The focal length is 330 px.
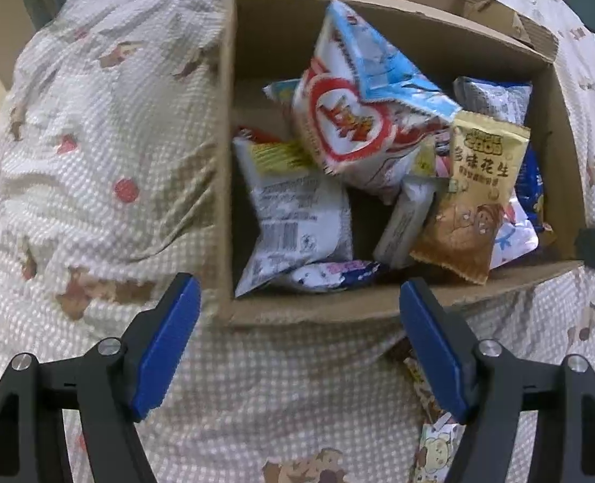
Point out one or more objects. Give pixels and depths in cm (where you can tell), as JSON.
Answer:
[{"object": "peanut packet", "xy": [475, 194], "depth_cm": 19.2}, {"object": "cardboard box", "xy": [383, 313], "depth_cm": 16.0}, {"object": "bed", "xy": [92, 151], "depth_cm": 24.8}, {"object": "barcode", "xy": [278, 236], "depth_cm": 19.3}, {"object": "small snack wrapper", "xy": [429, 469]}]

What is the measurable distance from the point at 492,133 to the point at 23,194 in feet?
1.312

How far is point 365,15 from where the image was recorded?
17.5cm

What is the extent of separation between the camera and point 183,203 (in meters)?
0.244

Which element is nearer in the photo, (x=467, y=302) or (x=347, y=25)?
(x=347, y=25)

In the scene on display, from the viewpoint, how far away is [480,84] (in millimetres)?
206

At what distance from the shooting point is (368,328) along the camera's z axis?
23.2 centimetres

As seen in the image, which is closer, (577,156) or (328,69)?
(328,69)

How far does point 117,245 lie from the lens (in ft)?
0.739

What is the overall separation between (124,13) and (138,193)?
0.848 feet

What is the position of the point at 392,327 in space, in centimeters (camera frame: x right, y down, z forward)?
(6.9, 6.5, 23.2)

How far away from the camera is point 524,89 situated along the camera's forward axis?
22.3 centimetres

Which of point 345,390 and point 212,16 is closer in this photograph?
point 345,390

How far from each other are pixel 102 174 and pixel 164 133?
66mm

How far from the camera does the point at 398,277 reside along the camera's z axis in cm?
24.3

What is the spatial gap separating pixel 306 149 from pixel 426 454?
24.6cm

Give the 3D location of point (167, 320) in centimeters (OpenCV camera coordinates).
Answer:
(-3.6, 2.3, 8.8)

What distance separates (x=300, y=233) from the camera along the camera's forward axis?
19.9 cm
